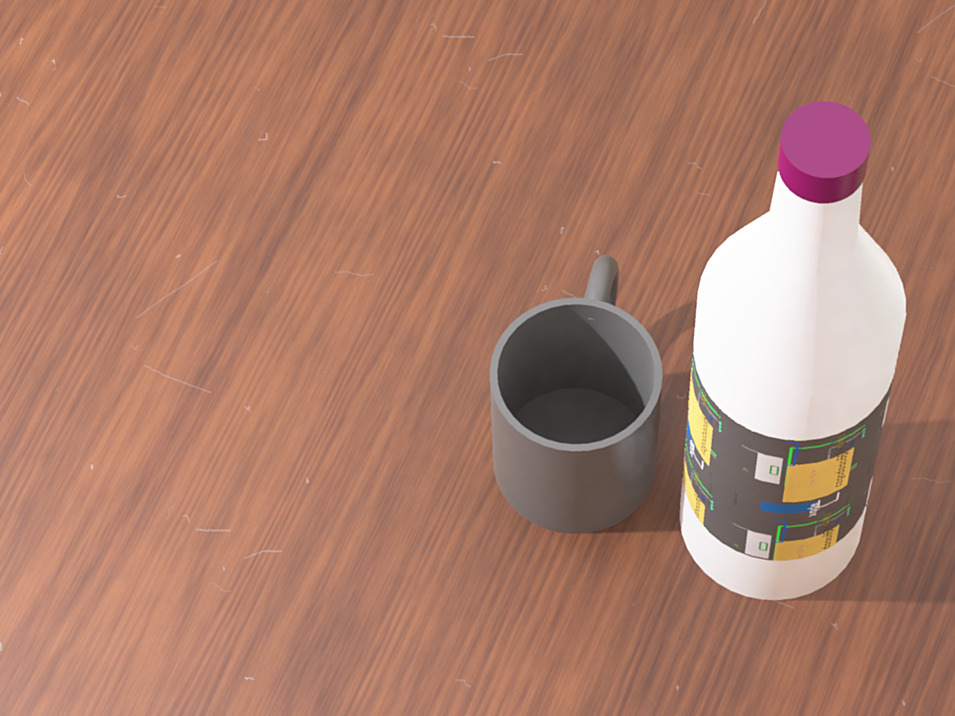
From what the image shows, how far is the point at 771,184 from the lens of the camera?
140.3 centimetres

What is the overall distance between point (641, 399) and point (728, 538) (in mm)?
84

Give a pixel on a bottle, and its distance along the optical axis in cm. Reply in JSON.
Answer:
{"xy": [792, 372], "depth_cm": 114.0}

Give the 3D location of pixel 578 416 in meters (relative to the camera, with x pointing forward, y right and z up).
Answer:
(1.348, 0.043, -0.025)

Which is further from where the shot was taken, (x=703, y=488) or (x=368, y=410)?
(x=368, y=410)

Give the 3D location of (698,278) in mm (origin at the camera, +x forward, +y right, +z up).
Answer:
(1382, 96, 34)

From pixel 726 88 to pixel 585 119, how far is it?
0.066 meters

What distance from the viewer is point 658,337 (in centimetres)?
136.9

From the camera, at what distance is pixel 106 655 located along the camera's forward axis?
1306 millimetres

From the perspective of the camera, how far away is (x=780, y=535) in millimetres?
1255

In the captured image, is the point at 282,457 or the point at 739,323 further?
the point at 282,457

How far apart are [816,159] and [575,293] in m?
0.331

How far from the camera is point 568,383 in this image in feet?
4.427

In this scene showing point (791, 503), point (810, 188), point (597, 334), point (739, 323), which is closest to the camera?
point (810, 188)

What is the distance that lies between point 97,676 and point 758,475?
0.291 m

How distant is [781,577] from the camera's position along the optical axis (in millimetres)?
1290

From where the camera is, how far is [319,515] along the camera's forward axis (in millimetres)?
1333

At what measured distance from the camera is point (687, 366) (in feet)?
4.469
